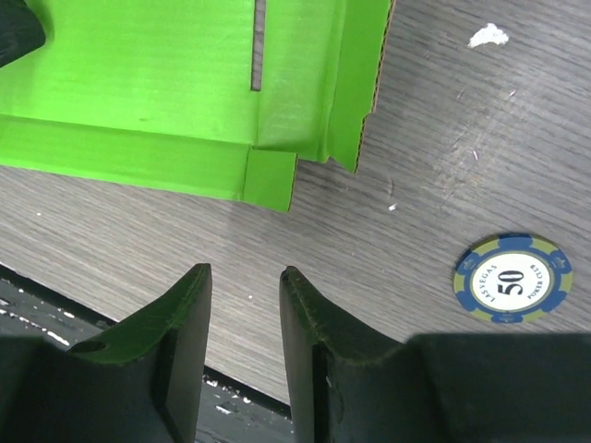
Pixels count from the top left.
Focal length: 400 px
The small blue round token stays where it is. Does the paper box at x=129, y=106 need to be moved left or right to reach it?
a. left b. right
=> b.
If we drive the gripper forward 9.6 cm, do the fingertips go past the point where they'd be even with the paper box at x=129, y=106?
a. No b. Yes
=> b.
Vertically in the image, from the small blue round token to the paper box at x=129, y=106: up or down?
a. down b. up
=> b.
